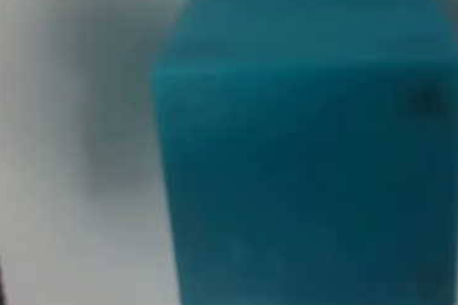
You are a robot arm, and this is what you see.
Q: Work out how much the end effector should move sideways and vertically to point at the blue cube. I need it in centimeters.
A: I'd say 0.1 centimetres right and 2.9 centimetres up.
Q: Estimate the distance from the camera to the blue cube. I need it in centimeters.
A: The camera is 9.7 centimetres from the blue cube.
